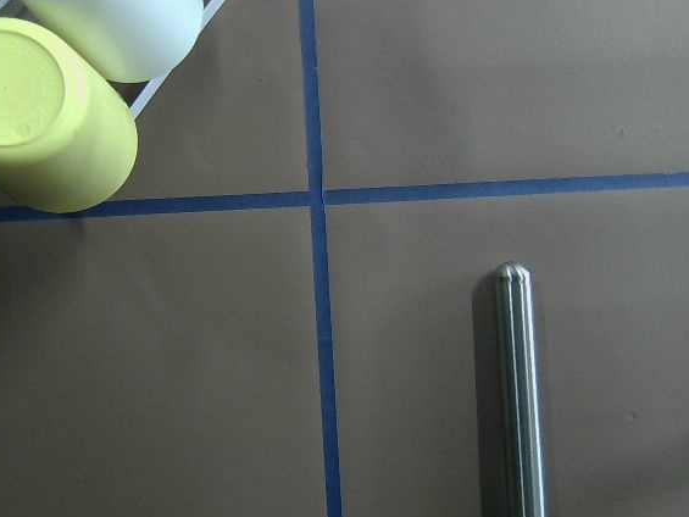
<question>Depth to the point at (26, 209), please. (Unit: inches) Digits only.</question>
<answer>14.3</answer>
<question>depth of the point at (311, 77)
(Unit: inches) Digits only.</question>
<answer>14.5</answer>
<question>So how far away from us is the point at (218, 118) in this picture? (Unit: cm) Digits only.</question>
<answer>36.6</answer>
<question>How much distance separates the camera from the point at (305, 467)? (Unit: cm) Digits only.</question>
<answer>37.8</answer>
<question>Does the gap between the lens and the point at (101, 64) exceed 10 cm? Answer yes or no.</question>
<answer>Yes</answer>
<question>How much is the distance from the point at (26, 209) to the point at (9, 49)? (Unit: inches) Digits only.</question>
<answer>7.1</answer>
